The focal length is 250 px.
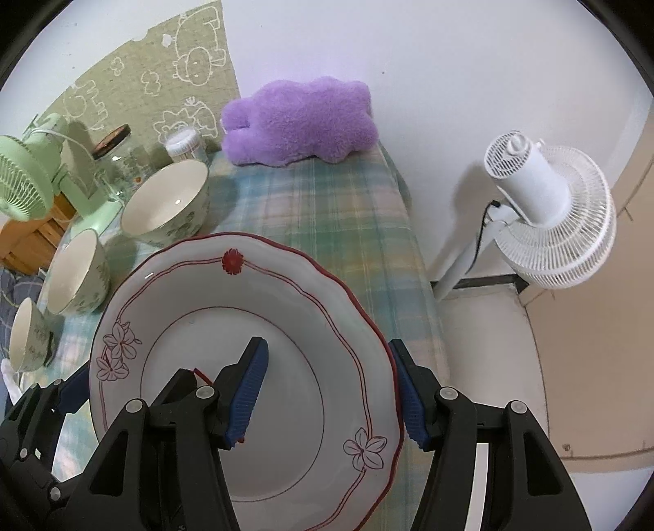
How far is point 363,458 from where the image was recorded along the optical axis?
87 millimetres

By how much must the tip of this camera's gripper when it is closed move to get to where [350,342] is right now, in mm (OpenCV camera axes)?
(9, -10, -27)

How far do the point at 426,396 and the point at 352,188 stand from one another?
273mm

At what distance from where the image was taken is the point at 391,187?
300mm

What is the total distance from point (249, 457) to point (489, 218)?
0.47 meters

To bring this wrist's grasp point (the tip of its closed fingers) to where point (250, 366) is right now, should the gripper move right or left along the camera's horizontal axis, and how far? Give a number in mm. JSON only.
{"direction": "left", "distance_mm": 31}

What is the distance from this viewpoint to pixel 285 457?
105mm

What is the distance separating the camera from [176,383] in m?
0.10

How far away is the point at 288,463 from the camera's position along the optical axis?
0.10 m

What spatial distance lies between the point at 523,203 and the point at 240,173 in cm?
44.0

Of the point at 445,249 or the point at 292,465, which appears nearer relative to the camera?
the point at 292,465

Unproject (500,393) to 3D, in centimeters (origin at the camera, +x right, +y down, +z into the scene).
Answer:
(71.4, 46.6, 76.4)

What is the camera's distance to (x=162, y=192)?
0.864 ft

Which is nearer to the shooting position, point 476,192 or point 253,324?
point 253,324

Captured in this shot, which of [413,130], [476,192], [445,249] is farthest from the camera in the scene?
[445,249]

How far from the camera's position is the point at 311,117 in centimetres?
27.7

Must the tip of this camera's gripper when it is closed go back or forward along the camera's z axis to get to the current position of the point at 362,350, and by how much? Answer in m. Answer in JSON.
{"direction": "back", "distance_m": 0.030}

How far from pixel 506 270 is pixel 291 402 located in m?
1.12

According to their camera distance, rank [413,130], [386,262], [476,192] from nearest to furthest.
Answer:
[386,262] < [413,130] < [476,192]

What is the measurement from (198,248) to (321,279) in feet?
0.22

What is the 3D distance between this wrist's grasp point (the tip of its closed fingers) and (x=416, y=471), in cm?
14.1

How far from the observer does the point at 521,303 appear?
0.93 metres

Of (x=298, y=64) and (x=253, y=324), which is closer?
(x=253, y=324)

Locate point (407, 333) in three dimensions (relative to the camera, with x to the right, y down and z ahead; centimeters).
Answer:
(7.3, 4.8, 21.1)

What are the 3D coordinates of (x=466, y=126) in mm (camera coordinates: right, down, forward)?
(269, -292, 360)

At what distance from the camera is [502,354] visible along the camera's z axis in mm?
841
